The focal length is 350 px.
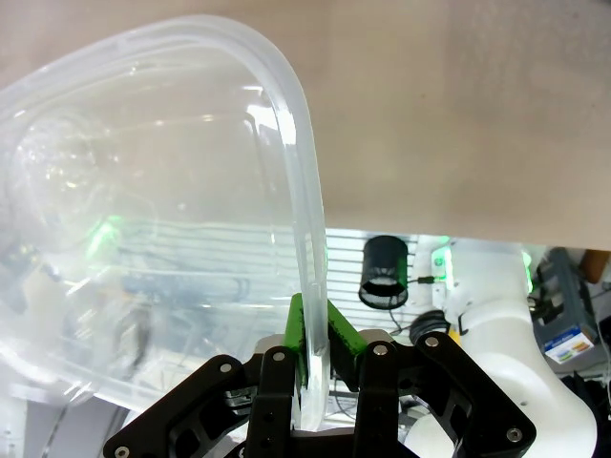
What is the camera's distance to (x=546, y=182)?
294mm

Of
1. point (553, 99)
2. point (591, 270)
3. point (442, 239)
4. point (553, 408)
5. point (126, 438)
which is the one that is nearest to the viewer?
point (126, 438)

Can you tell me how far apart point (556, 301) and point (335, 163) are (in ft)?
5.290

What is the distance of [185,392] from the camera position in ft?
0.300

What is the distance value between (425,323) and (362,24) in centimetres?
62.4

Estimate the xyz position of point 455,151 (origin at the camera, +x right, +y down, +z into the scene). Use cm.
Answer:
(14.2, -8.0, 30.1)

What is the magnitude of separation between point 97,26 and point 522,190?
47.5cm

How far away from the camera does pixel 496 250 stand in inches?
18.80

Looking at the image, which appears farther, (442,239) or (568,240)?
(442,239)

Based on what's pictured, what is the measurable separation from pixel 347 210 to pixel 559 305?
1.523 metres

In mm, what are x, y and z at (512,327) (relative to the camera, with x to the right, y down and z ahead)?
(264, 117, 379)

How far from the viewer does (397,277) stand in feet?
1.756

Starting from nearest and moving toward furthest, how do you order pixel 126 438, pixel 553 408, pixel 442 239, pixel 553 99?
1. pixel 126 438
2. pixel 553 99
3. pixel 553 408
4. pixel 442 239

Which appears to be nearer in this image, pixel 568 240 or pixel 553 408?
pixel 553 408

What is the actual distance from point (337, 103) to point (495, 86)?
0.143 meters

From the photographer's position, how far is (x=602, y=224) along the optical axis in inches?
12.01

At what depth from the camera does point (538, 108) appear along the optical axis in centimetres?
24.9

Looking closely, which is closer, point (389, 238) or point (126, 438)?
point (126, 438)

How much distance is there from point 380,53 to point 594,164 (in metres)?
0.249

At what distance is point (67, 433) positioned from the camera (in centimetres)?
240.1

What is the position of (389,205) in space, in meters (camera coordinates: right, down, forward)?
(0.089, -0.032, 0.358)

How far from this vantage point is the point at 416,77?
0.862 ft

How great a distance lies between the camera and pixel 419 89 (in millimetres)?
269
